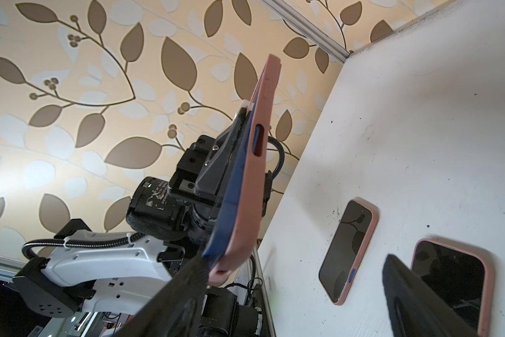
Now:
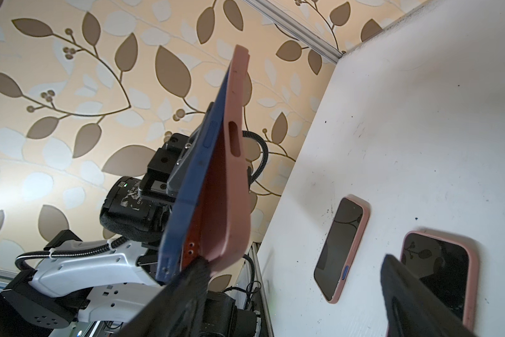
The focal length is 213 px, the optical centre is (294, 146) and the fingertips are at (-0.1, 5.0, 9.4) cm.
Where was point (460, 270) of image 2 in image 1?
[475, 281]
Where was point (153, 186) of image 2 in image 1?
[181, 184]
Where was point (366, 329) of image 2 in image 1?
[373, 333]
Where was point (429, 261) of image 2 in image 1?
[443, 271]
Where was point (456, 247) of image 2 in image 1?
[470, 258]
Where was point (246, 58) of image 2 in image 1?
[278, 67]
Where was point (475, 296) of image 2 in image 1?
[490, 308]
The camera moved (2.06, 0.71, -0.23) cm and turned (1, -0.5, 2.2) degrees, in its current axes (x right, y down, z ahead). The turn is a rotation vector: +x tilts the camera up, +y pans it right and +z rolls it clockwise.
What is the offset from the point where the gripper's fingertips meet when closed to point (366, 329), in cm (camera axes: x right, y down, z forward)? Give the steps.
Same point in image 1: (373, 333)
Lens distortion: small
With the camera's turn undone = (373, 333) rotated by (-1, 0.5, -2.2) degrees = (384, 337)
Shift in x = 384 - 366 = 18 px
Pixels from centre = 384 - 294 = 90 px
Depth = (focal length · move right - pixels from centre · move ahead) / shift = (213 · 2.06 - 90 · (-0.23)) / 18 = (438.78 - (-20.7)) / 18 = 459.48 / 18 = 25.5 cm
Right of the camera ≈ 8.6 cm
Down from the camera ≈ 20.5 cm
Offset = (right, down, depth) - fingertips = (8.6, 20.5, 25.5) - (-0.1, 5.0, 9.4) = (8.7, 15.5, 16.1) cm
Between the fingers? no
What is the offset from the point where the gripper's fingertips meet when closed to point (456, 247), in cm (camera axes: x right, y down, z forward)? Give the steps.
Same point in image 1: (470, 258)
Lens distortion: small
With the camera's turn undone = (470, 258) rotated by (-1, 0.5, -2.2) degrees = (479, 257)
Shift in x = 479 - 456 = 23 px
Pixels from centre = 479 - 294 = 185 px
Depth = (focal length · move right - pixels from centre · move ahead) / shift = (213 · 2.06 - 185 · (-0.23)) / 23 = (438.78 - (-42.55)) / 23 = 481.33 / 23 = 20.9 cm
Right of the camera ≈ 15.8 cm
Down from the camera ≈ 9.4 cm
Offset = (right, down, depth) - fingertips = (15.8, 9.4, 20.9) - (-0.1, 5.0, 9.4) = (15.9, 4.4, 11.5) cm
Between the fingers? no
